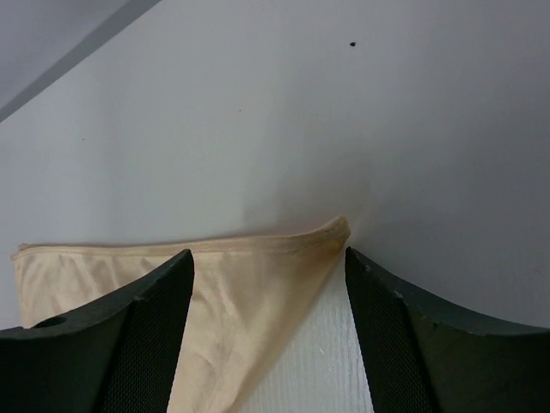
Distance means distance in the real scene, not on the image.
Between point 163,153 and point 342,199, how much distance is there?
0.454 feet

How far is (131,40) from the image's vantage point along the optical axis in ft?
0.82

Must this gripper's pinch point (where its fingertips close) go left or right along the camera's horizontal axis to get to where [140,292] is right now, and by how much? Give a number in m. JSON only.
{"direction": "left", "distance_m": 0.036}

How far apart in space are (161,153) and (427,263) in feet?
0.60

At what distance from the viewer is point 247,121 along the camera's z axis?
0.609 ft

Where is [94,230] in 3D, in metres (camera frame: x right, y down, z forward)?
(-0.161, 0.020, 0.301)

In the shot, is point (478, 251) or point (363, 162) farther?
point (363, 162)

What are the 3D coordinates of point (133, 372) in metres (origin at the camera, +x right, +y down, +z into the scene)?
(-0.035, 0.041, 0.083)

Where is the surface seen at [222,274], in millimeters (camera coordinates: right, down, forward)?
(-30, 39, 200)

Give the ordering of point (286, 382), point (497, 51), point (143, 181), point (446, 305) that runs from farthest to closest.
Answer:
point (143, 181), point (286, 382), point (497, 51), point (446, 305)

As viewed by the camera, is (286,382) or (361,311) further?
(286,382)

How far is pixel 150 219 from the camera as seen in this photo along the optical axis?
24.7 centimetres

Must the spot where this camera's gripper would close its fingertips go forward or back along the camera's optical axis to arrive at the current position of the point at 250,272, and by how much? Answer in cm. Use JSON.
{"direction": "forward", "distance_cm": 3.7}

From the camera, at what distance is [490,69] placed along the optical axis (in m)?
0.12

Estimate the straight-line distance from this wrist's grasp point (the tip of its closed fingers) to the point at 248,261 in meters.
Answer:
0.04

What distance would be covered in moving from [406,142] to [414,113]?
0.46 inches

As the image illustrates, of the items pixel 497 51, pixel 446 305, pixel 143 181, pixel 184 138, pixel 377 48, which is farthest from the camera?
pixel 143 181

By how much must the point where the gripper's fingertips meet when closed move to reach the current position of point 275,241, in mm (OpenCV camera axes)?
(3, -3, 24)

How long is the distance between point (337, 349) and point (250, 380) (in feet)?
0.20

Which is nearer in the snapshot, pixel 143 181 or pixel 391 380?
pixel 391 380

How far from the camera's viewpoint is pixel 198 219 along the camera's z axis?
21.4 cm

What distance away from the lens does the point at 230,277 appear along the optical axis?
7.68 inches

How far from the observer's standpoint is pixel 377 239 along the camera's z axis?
14.4 centimetres

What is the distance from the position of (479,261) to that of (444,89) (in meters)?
0.07

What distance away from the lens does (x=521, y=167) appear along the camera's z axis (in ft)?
0.37

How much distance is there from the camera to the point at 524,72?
4.38 inches

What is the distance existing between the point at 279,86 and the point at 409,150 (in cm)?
7.4
